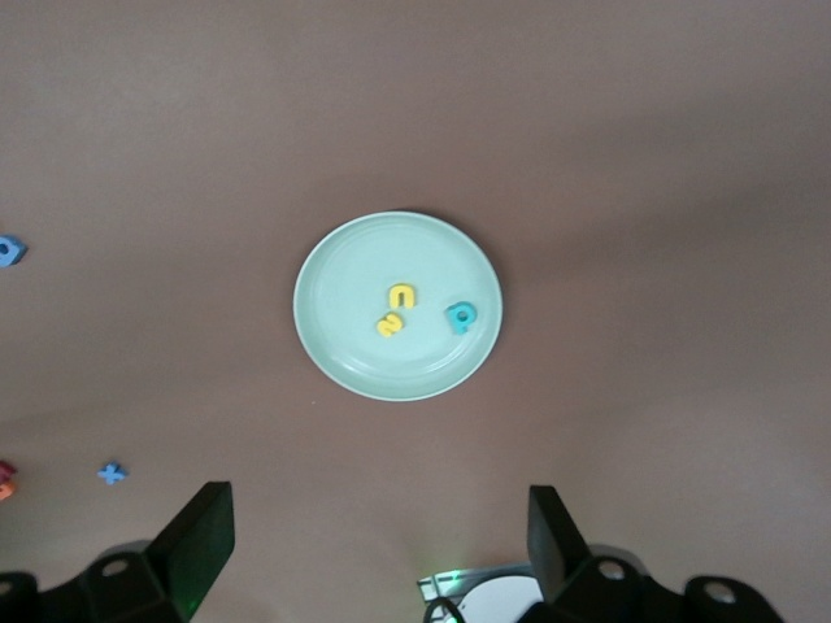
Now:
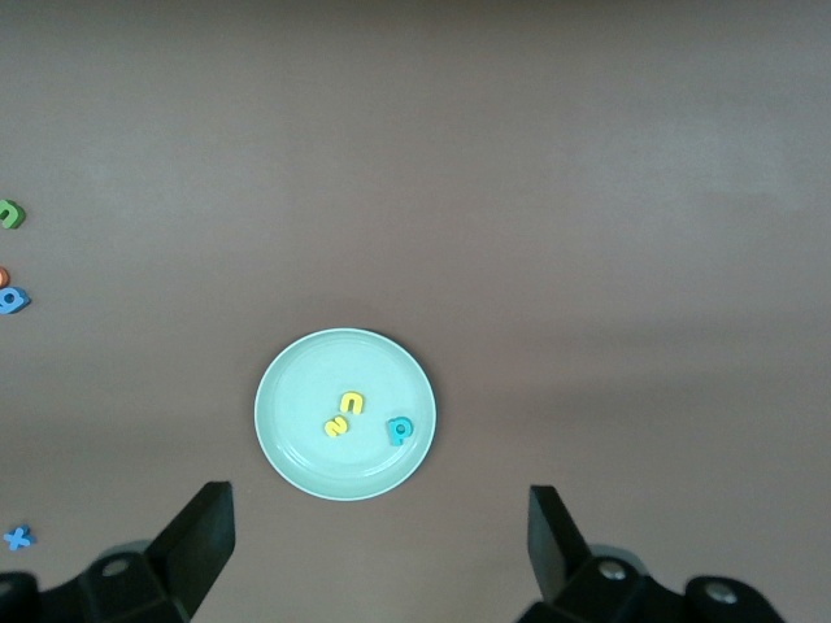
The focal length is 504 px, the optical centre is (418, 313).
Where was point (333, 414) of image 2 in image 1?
[383, 312]
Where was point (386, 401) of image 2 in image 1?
[440, 288]
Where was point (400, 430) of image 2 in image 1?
[462, 317]
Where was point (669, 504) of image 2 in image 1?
[786, 348]
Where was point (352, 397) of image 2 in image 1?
[401, 290]
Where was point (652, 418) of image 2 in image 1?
[766, 254]
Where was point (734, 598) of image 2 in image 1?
on the gripper
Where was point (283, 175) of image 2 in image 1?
[256, 30]
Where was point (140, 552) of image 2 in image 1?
on the gripper
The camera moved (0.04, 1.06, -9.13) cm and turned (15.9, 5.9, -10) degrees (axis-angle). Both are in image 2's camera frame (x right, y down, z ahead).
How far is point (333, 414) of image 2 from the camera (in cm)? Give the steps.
In image 1: (383, 312)
Lens distortion: small
With the camera's turn undone = (383, 312) rotated by (-15.9, -5.9, 10) degrees = (316, 445)
Disparity in y = 445 - 414 = 31 px
Pixels from centre = 445 - 313 = 132 px
Depth = (focal length × move down - pixels from centre × move ahead) / disparity = (504 × 1.06 - 132 × (-9.13)) / 31 = (534.24 - (-1205.16)) / 31 = 1739.4 / 31 = 56.1 cm
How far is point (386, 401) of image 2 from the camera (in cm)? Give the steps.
In image 1: (440, 288)
Lens distortion: small
With the camera's turn undone = (440, 288) rotated by (-15.9, -5.9, 10) degrees = (380, 429)
Disparity in y = 429 - 401 = 28 px
Pixels from centre = 429 - 313 = 116 px
Depth = (focal length × move down - pixels from centre × move ahead) / disparity = (504 × 1.06 - 116 × (-9.13)) / 28 = (534.24 - (-1059.08)) / 28 = 1593.32 / 28 = 56.9 cm
